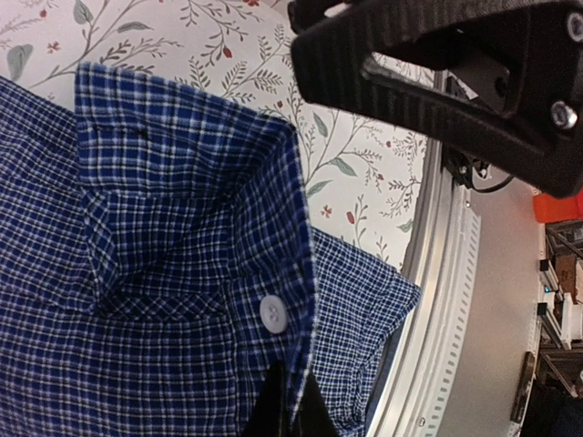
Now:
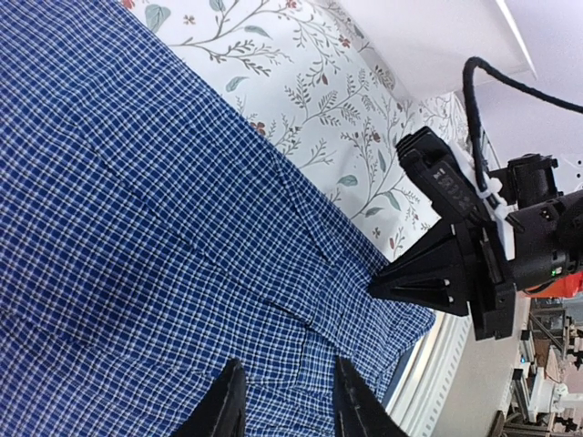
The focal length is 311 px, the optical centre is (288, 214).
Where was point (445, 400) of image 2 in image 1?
[457, 365]
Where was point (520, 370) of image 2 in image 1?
[544, 305]
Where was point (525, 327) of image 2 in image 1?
[542, 256]
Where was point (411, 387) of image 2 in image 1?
[408, 366]
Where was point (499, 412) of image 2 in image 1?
[528, 354]
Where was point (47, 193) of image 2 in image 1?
out of view
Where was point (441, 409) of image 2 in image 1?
[453, 376]
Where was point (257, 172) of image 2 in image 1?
hidden
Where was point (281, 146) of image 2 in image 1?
hidden
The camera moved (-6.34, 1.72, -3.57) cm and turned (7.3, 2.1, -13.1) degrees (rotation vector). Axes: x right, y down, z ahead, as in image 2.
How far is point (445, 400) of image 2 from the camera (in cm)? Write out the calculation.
Same point in image 1: (457, 365)
Lens distortion: too large to triangulate
Estimated depth ≈ 31.9 cm
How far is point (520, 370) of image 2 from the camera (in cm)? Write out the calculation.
Same point in image 1: (544, 305)
Lens distortion: too large to triangulate
Estimated depth ≈ 52.7 cm
